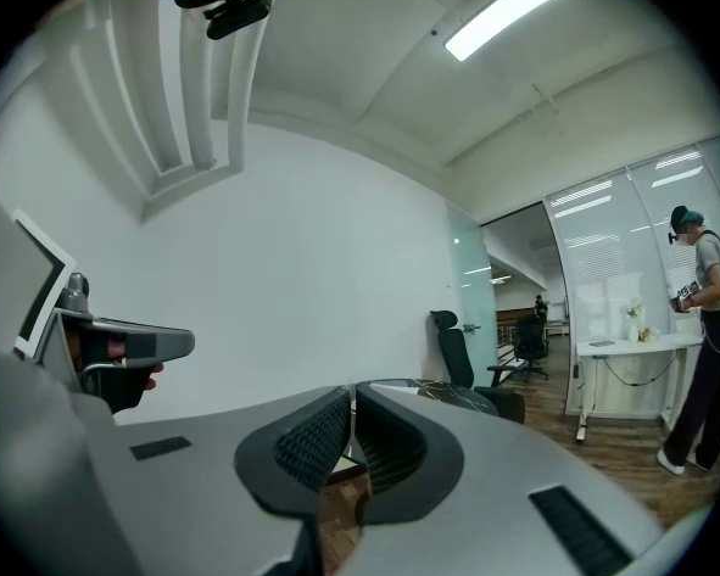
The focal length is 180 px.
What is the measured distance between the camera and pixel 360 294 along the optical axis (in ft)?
3.944

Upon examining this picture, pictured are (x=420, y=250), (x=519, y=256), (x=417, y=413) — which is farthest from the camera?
(x=519, y=256)

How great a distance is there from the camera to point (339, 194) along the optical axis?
4.186 ft

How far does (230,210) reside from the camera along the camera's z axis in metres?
0.874

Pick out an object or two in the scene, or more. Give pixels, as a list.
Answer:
- person (715,357)

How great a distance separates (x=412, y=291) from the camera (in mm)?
1454

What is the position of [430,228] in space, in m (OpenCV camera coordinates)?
(0.715, -0.606, 1.763)

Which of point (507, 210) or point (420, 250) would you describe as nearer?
point (420, 250)

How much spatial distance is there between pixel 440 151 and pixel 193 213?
127.67 inches

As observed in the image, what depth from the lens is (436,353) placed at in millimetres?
1484

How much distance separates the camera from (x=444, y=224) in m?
1.918

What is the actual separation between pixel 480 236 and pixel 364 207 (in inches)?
74.17

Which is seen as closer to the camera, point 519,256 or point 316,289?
point 316,289

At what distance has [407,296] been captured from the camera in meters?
1.416

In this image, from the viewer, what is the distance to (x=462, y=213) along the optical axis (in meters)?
2.147

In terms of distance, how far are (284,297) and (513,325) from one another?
4.391m

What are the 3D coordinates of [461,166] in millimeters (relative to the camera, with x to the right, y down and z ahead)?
(1647, -1987, 2492)

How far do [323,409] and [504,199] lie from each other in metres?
2.987
